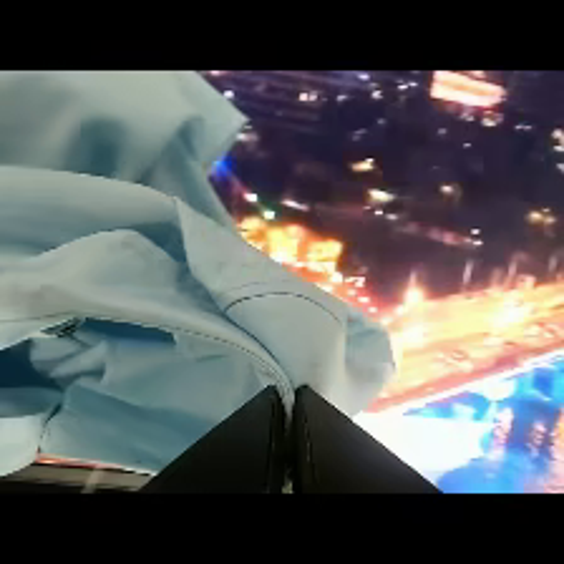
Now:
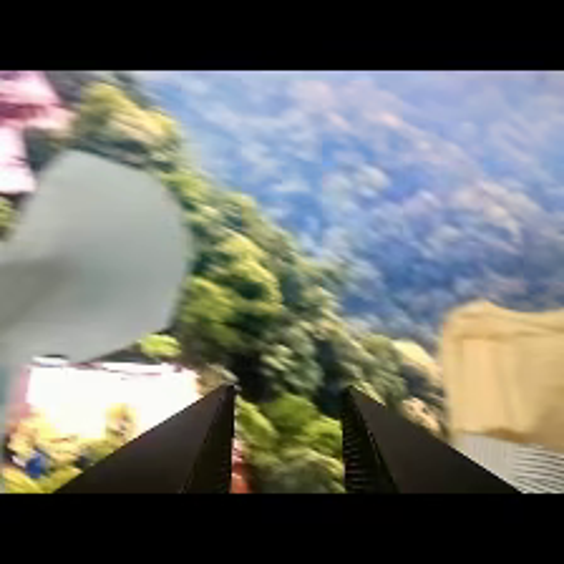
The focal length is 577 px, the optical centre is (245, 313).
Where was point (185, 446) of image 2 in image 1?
on the gripper
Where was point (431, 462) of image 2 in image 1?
on the gripper
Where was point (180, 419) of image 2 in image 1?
on the gripper
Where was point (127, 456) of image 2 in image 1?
on the gripper
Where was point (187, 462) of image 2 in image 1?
on the gripper
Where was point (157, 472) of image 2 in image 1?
on the gripper
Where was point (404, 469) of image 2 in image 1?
on the gripper
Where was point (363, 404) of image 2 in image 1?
on the gripper
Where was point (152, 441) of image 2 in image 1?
on the gripper
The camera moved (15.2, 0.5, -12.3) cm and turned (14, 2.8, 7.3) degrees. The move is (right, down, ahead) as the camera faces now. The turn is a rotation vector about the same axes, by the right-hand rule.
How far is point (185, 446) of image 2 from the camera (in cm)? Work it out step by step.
In image 1: it moves with the camera, so can't triangulate
Estimated depth ≈ 12.5 cm
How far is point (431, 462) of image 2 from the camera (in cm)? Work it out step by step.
In image 1: it moves with the camera, so can't triangulate
Estimated depth ≈ 11.7 cm
